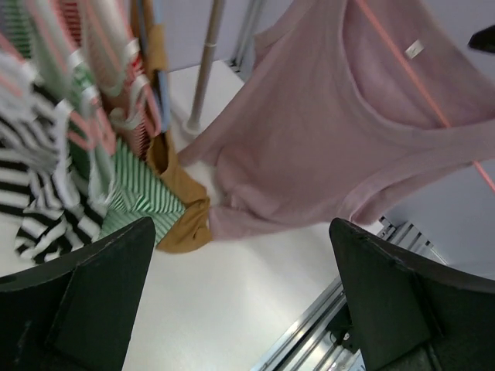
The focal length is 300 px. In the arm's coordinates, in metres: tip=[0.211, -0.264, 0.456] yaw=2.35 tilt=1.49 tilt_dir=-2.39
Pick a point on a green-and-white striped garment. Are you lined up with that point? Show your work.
Green-and-white striped garment: at (141, 196)
Spot straight below the gripper: (165, 348)
Offset right in the picture ≈ -0.086 m
Offset up in the picture ≈ 0.219 m
Picture right, in the arm's axes = (cos(yaw), sin(yaw)) = (cos(2.35), sin(2.35)) = (-0.703, 0.711)
Picture up, in the arm's axes = (-sin(yaw), cos(yaw)) = (-0.711, -0.703)
Move = offset right × picture right + offset up × picture up = -0.086 × (-0.703, 0.711) + 0.219 × (-0.711, -0.703) = (-0.095, -0.215) m
Target = tip + move = (0.211, -0.264) + (-0.095, -0.215) = (0.116, -0.479) m
Length of the move = √((-0.095)² + (-0.215)²) = 0.235 m
Lined up (within 0.02 m)? 0.235 ≥ 0.02, so no
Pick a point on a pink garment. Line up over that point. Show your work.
Pink garment: at (329, 135)
Spot straight below the gripper: (165, 348)
Offset right in the picture ≈ 0.162 m
Offset up in the picture ≈ 0.242 m
Picture right, in the arm's axes = (cos(yaw), sin(yaw)) = (cos(2.35), sin(2.35)) = (-0.703, 0.711)
Picture up, in the arm's axes = (-sin(yaw), cos(yaw)) = (-0.711, -0.703)
Move = offset right × picture right + offset up × picture up = 0.162 × (-0.703, 0.711) + 0.242 × (-0.711, -0.703) = (-0.286, -0.055) m
Target = tip + move = (0.211, -0.264) + (-0.286, -0.055) = (-0.075, -0.319) m
Length of the move = √((-0.286)² + (-0.055)²) = 0.291 m
Lined up to begin with (within 0.02 m)? 0.291 ≥ 0.02, so no
